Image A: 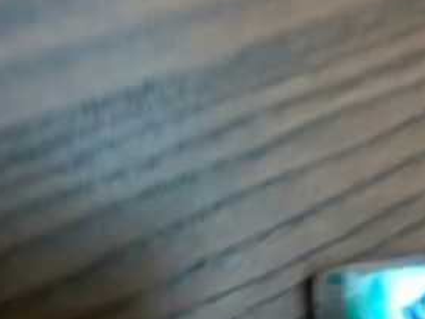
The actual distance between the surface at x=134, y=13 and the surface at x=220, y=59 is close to 2.1 cm.
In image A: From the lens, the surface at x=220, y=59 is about 12.4 cm away.
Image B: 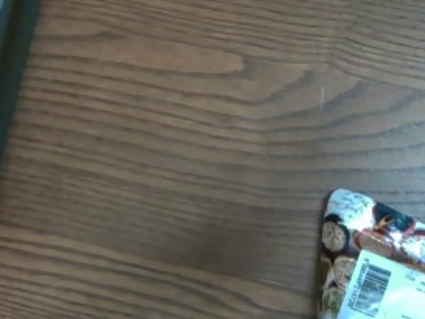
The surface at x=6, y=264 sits 31.3 cm from the camera.
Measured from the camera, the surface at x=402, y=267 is 23.0 cm away.
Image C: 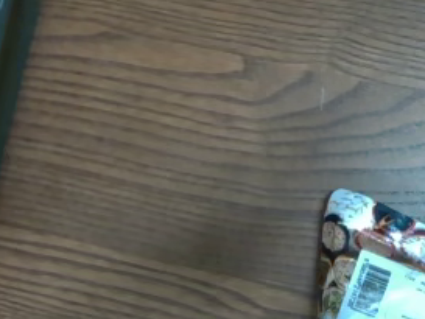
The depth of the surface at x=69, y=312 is 30.0 cm.
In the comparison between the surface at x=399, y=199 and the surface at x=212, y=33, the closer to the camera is the surface at x=399, y=199.
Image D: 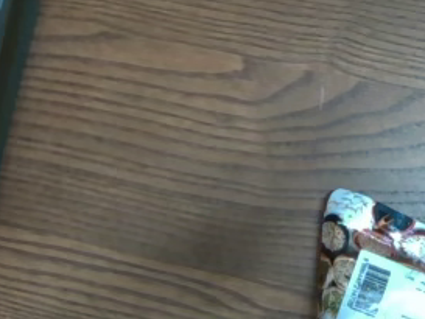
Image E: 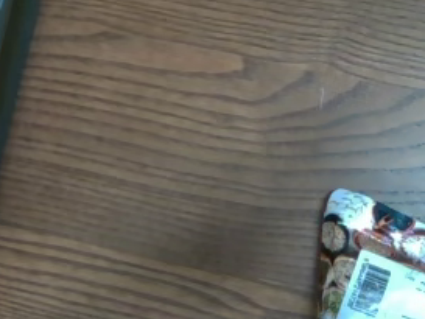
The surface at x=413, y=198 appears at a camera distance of 25.7 cm.
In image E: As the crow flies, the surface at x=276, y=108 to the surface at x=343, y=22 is 6.1 cm.
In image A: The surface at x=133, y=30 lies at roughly 12.1 cm from the camera.
